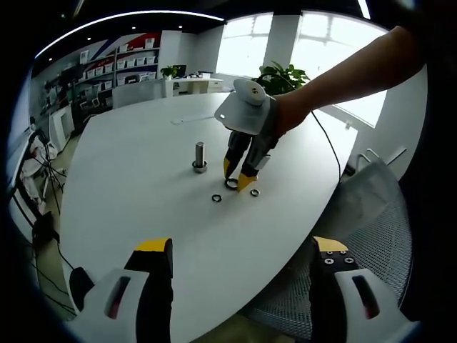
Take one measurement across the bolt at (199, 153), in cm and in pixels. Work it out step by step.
True size ≈ 7.0 cm
Edges: (199, 141), (199, 173)
Size in pixels = 173 - 141 = 32 px
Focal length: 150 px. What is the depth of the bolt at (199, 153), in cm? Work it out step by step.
Distance from the camera = focal length · true size / size in pixels = 150 · 7.0 / 32 = 32.8 cm
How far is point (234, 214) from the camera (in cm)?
26.0
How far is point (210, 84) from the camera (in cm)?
308.1
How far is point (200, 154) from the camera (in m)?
0.309
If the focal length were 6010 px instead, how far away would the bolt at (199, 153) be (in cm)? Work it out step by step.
Distance from the camera = focal length · true size / size in pixels = 6010 · 7.0 / 32 = 1314.7 cm
